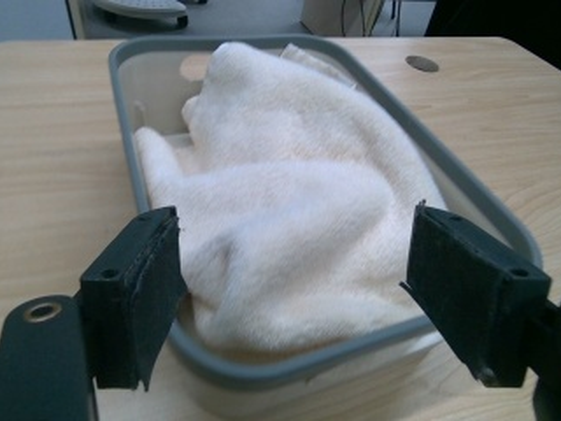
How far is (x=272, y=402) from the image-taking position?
205 millimetres

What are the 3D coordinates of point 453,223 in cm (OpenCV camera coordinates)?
(4.1, 0.3, 9.3)

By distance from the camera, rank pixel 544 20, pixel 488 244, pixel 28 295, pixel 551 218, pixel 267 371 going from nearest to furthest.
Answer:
pixel 488 244 → pixel 267 371 → pixel 28 295 → pixel 551 218 → pixel 544 20

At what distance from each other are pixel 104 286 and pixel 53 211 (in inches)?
9.61

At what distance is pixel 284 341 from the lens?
6.03 inches

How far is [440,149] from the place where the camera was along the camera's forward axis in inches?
9.97

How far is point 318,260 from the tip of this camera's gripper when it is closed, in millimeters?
65

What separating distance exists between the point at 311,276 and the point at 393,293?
2.02 inches

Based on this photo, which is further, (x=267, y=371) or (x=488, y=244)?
(x=267, y=371)

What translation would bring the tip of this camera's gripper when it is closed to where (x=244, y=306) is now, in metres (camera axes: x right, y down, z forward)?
(-0.017, 0.031, 0.037)

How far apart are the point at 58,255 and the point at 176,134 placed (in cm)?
15.0

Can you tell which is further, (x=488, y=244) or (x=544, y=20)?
(x=544, y=20)

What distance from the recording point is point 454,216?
0.096m

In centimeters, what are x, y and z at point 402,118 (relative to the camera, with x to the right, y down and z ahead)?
(8.7, -6.6, 27.9)

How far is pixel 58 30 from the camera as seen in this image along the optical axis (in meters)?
1.194

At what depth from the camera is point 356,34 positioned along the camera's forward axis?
1.669 meters

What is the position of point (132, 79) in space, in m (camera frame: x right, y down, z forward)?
(-0.114, -0.101, 0.286)

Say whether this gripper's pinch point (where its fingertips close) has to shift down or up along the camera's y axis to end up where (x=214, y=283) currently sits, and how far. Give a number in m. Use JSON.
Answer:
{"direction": "down", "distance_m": 0.024}

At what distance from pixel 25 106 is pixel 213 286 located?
1.004 feet

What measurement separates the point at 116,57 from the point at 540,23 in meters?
1.543

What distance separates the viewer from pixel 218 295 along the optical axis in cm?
16.1

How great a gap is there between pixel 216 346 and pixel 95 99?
314 millimetres

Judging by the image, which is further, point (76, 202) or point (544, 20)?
point (544, 20)

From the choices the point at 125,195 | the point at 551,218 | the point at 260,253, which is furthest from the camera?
the point at 551,218

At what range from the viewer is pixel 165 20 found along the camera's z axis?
1.776 meters

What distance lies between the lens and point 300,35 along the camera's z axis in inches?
13.16

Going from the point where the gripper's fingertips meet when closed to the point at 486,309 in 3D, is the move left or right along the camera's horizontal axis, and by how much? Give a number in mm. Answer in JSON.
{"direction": "right", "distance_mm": 37}
